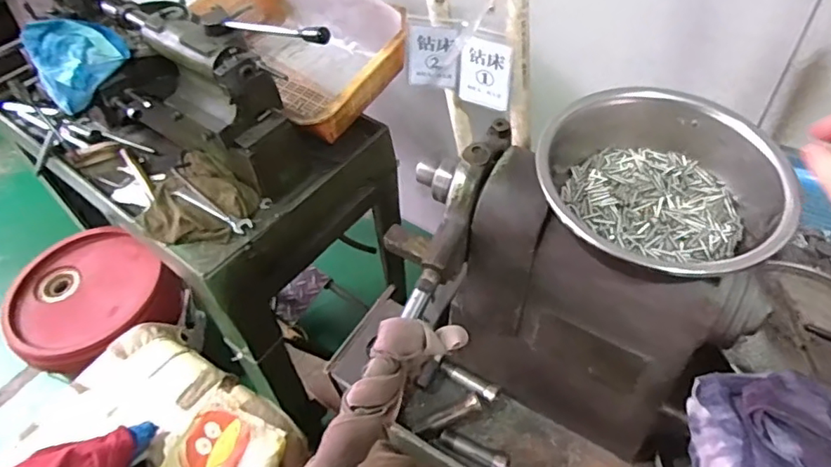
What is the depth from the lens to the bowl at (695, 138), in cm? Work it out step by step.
Opposite edges: (538, 143), (799, 222)
True span across the view ≈ 20.9 cm
Apparent span = √((799 - 538)² + (222 - 143)²) = 273 px
Focal length ≈ 560 px
Depth = focal length × true span / apparent span = 560 × 20.9 / 273 = 42.9 cm
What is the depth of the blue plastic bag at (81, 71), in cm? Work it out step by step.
Opposite edges: (28, 23), (101, 85)
True span across the view ≈ 13.1 cm
Apparent span = √((101 - 28)² + (85 - 23)²) = 96 px
Depth = focal length × true span / apparent span = 560 × 13.1 / 96 = 76.4 cm
